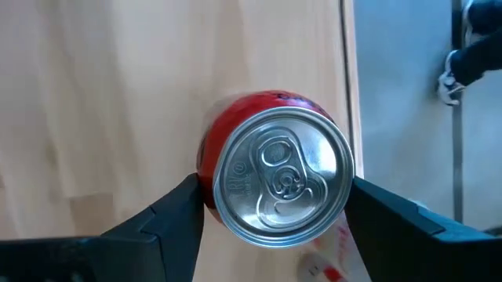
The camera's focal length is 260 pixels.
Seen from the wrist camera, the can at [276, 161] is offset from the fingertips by 0.003m to the left.
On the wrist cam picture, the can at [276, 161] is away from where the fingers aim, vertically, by 0.018m up.
